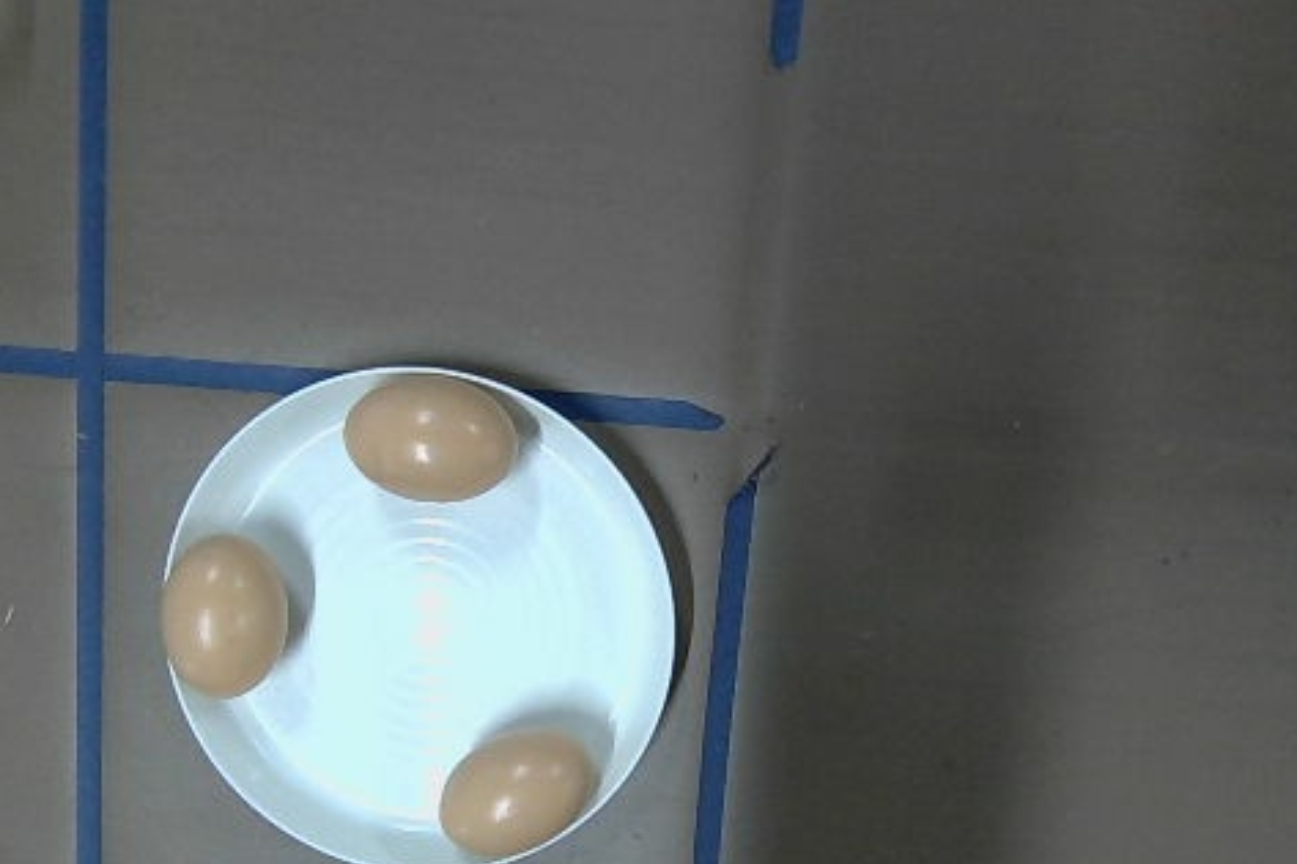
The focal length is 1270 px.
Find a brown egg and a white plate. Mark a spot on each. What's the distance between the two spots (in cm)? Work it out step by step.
Brown egg: pixel (522, 785), depth ≈ 43.7 cm
White plate: pixel (456, 626), depth ≈ 46.5 cm
Gap across the image ≈ 6.1 cm
Depth gap = 46.5 − 43.7 = 2.8 cm
Distance = √(gap across the image² + depth gap²) = √(6.1² + 2.8²) = 6.7 cm
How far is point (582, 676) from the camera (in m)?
0.464
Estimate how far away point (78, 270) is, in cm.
45.3
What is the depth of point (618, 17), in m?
0.428
